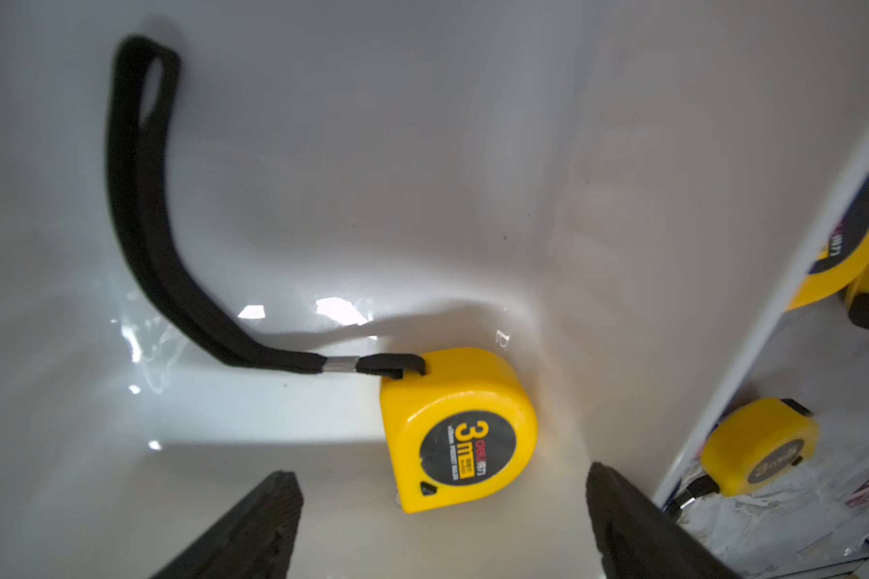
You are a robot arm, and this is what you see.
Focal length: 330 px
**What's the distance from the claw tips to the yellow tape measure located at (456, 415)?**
2 centimeters

